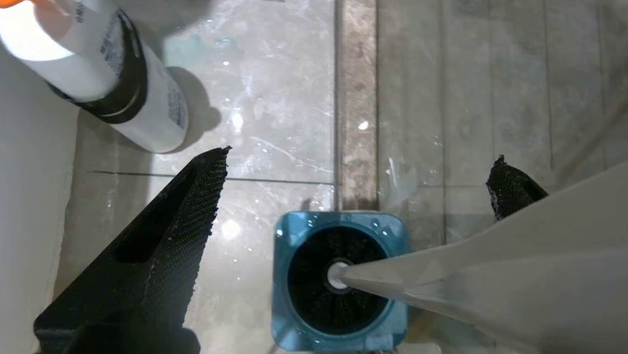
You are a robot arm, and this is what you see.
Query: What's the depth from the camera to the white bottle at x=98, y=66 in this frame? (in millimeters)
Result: That's 236 mm.
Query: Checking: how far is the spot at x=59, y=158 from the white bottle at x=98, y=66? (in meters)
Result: It's about 0.218 m.
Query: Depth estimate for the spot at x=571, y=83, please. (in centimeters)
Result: 47.5 cm, roughly.
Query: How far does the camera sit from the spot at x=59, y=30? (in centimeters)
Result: Roughly 20.6 cm from the viewpoint.
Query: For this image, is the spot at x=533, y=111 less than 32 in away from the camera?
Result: yes
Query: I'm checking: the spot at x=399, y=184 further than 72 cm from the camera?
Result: no
